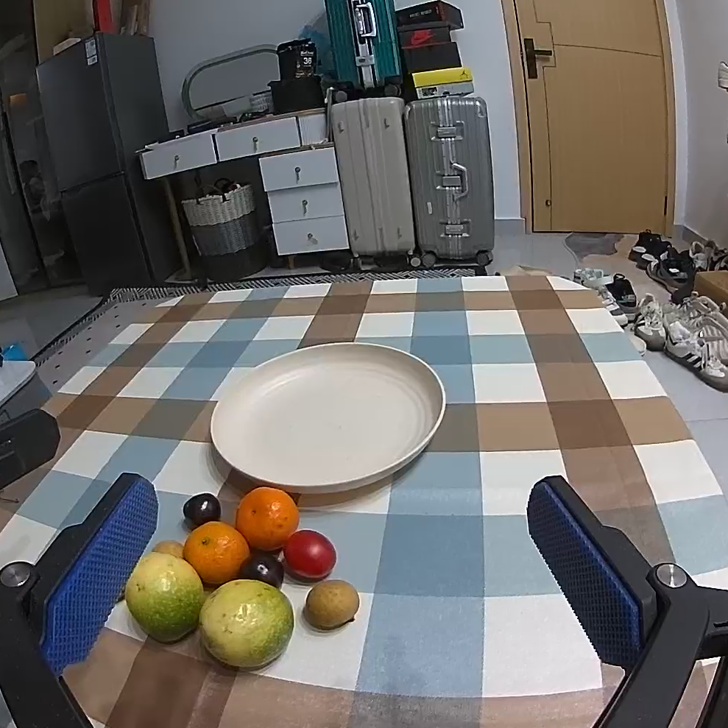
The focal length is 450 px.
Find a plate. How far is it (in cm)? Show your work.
Position in the image: (330, 417)
Endpoints: (214, 443), (443, 392)
Apparent size = √((443 - 214)² + (443 - 392)²) = 235 px
True size ≈ 19.4 cm
Depth = focal length × true size / apparent size = 450 × 19.4 / 235 = 37.1 cm
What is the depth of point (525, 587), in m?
0.225
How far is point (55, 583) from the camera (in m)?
0.063
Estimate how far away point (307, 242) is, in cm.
203.1
